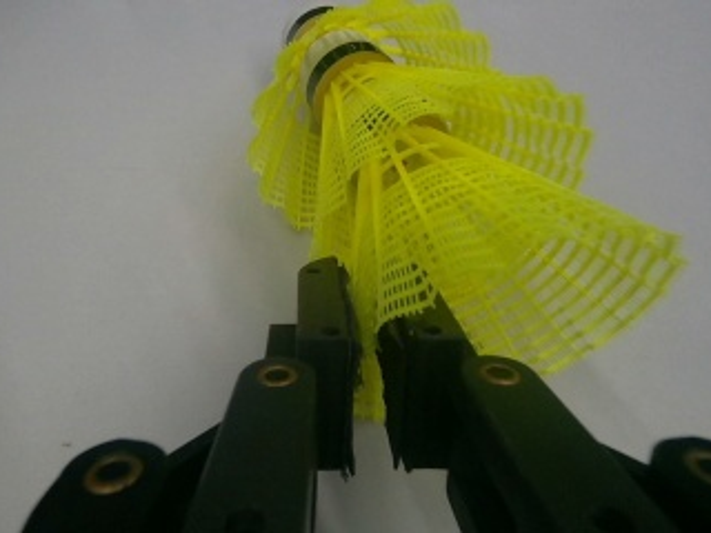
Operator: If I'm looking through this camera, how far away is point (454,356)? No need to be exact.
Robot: about 8 cm
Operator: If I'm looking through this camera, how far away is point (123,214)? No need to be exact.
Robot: about 12 cm
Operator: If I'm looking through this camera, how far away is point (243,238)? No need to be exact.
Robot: about 13 cm
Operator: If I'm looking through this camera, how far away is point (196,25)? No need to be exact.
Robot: about 17 cm
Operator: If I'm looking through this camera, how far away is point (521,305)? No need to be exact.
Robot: about 12 cm
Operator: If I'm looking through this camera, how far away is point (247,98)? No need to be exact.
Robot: about 16 cm
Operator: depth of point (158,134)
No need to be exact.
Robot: about 14 cm
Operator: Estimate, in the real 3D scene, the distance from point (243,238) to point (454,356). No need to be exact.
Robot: about 7 cm
